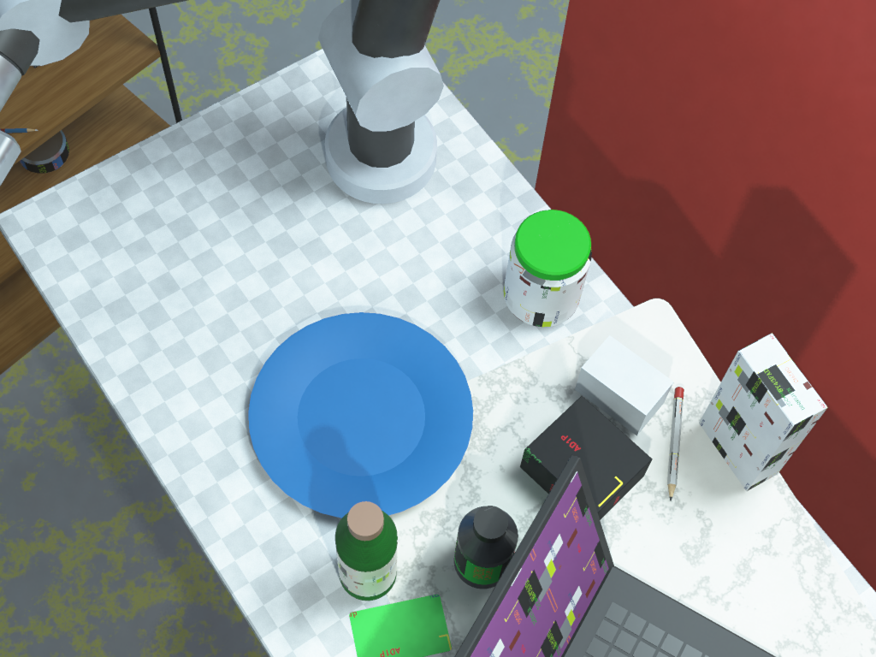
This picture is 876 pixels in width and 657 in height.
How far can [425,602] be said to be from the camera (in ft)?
3.964

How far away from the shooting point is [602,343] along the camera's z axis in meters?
1.280

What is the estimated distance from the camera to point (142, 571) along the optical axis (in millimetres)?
2153

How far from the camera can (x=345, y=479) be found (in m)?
1.255

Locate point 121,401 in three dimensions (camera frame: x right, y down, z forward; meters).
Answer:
(-0.314, 0.072, 1.290)

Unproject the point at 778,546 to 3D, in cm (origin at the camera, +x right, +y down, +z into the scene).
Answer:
(32.5, 20.8, 124.6)

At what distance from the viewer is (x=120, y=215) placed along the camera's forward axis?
1388 millimetres

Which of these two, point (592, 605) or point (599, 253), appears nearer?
point (592, 605)

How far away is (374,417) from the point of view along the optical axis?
128.7 cm

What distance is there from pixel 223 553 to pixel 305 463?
115 millimetres

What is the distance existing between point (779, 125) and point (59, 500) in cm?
135.3

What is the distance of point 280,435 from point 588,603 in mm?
336

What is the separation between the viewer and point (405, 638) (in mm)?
1192

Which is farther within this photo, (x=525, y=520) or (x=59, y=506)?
(x=59, y=506)

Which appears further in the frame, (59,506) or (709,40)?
(59,506)

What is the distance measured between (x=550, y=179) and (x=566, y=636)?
3.552 ft

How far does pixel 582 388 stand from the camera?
1.300 meters
